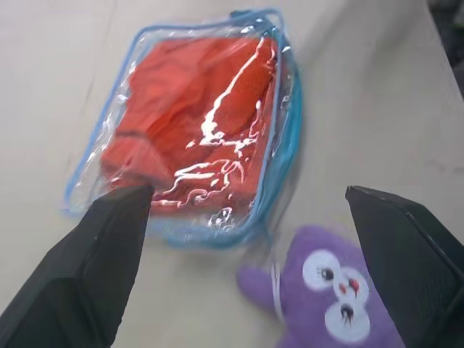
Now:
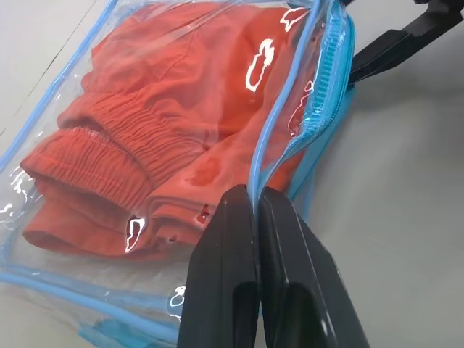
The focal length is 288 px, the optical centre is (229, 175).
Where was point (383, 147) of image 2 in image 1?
[334, 93]
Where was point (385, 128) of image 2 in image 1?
[333, 82]
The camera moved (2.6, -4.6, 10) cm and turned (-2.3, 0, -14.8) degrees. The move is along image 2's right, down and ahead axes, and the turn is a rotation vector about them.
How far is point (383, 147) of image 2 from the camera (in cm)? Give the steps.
Same point in image 1: (334, 93)
Lens distortion: small
Corrected for the turn = (334, 93) rotated by (2.3, 0, 14.8) degrees = (354, 111)
Disparity in y = 111 - 147 = -36 px
Pixels from centre = 111 - 175 = -64 px
Depth = (focal length * move down - pixels from centre * move ahead) / disparity = (288 * (-4.6) - (-64) * 10) / (-36) = (-1324.8 - (-640)) / (-36) = -684.8 / (-36) = 19.0 cm
